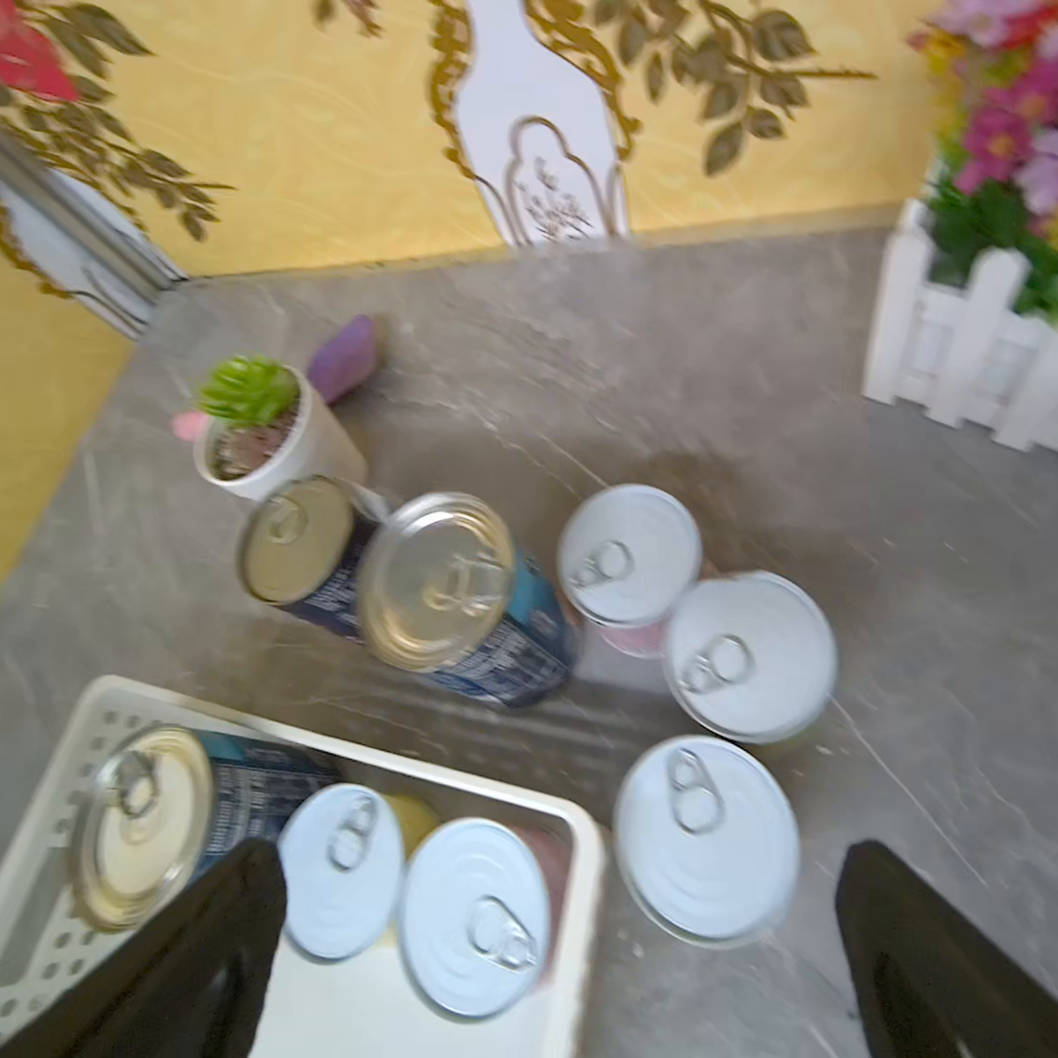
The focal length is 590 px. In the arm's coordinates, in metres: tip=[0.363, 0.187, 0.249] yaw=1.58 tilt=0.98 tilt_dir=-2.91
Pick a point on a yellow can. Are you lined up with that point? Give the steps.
Yellow can: pixel (706, 837)
Where the gripper would land if it went straight down: (688, 867)
Offset right in the image ~ 0.008 m
Offset up in the image ~ 0.011 m
Image right, in the arm's axes = (cos(yaw), sin(yaw)) = (cos(1.58), sin(1.58)) = (-0.009, 1.000)
Image up, in the arm's axes = (-sin(yaw), cos(yaw)) = (-1.000, -0.009)
Move = offset right * image right + offset up * image up = 0.008 * (-0.009, 1.000) + 0.011 * (-1.000, -0.009) = (-0.011, 0.008) m
Target = tip + move = (0.363, 0.187) + (-0.011, 0.008) = (0.352, 0.195) m
Length of the move = sqrt((-0.011)**2 + 0.008**2) = 0.014 m
Lined up (within 0.02 m)? 0.014 < 0.02, so yes
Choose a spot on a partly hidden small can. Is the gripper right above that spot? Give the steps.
Partly hidden small can: pixel (751, 654)
Where the gripper would land if it went straight down: (688, 867)
Offset right in the image ~ 0.037 m
Offset up in the image ~ 0.083 m
Image right, in the arm's axes = (cos(yaw), sin(yaw)) = (cos(1.58), sin(1.58)) = (-0.009, 1.000)
Image up, in the arm's axes = (-sin(yaw), cos(yaw)) = (-1.000, -0.009)
Move = offset right * image right + offset up * image up = 0.037 * (-0.009, 1.000) + 0.083 * (-1.000, -0.009) = (-0.083, 0.036) m
Target = tip + move = (0.363, 0.187) + (-0.083, 0.036) = (0.280, 0.223) m
Length of the move = sqrt((-0.083)**2 + 0.036**2) = 0.090 m
Lined up (within 0.02 m)? 0.090 >= 0.02, so no
